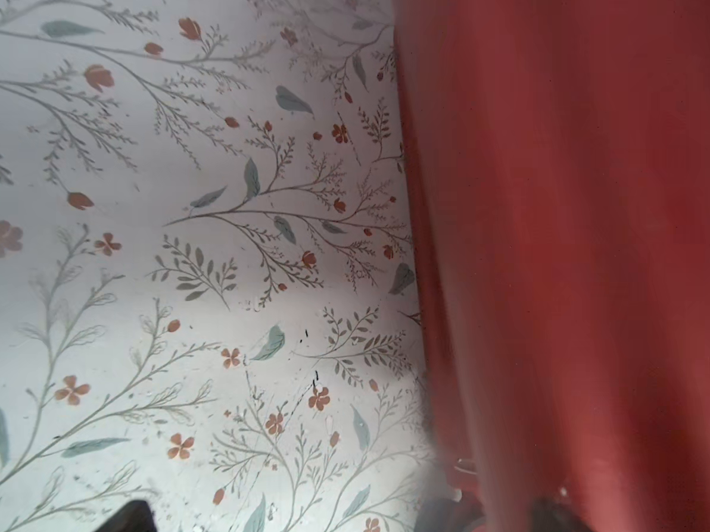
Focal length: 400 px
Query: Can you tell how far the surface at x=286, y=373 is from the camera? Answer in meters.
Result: It's 0.262 meters away.
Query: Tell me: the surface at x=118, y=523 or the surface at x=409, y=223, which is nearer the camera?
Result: The surface at x=118, y=523 is closer.
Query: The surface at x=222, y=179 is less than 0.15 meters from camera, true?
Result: No.
